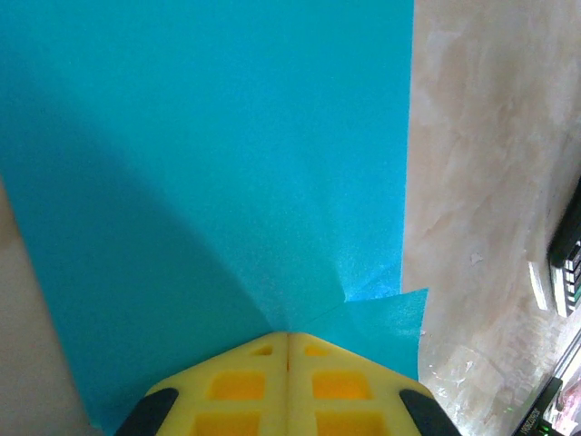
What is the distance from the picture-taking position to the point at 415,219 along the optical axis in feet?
0.411

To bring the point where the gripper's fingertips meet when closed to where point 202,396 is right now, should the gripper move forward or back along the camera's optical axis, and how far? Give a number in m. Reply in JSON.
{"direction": "back", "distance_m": 0.031}

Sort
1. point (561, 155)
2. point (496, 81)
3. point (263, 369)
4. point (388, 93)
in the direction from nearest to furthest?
point (263, 369) < point (388, 93) < point (496, 81) < point (561, 155)

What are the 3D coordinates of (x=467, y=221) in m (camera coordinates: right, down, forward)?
(0.080, 0.000, 0.155)

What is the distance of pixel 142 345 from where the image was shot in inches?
2.70

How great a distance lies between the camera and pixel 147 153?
0.061 meters

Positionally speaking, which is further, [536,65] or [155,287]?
[536,65]

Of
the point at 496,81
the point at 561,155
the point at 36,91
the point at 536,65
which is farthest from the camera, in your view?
the point at 561,155

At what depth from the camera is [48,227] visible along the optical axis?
54 mm

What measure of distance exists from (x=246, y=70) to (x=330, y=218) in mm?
43

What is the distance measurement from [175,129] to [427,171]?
91mm

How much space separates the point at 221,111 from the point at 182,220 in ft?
0.072

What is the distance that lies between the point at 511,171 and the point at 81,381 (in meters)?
0.195

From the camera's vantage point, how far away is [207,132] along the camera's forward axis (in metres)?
0.067

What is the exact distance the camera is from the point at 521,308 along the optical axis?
25.1 centimetres

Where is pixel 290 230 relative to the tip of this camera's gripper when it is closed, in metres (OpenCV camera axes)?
(0.001, -0.032, -0.007)

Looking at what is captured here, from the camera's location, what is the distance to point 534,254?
240 millimetres

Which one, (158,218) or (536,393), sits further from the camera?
(536,393)

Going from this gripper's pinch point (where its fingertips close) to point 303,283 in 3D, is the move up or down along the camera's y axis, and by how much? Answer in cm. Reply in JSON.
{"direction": "up", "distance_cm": 1.8}

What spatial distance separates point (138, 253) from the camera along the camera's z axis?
64mm

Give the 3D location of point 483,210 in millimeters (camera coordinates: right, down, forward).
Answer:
(92, -5, 164)

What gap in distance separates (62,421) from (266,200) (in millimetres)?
56

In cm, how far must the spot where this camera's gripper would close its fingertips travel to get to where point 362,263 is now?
3.5

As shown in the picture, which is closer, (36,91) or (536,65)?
(36,91)

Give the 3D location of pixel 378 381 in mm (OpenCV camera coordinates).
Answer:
(18, 30, 67)

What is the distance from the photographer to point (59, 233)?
5.5cm
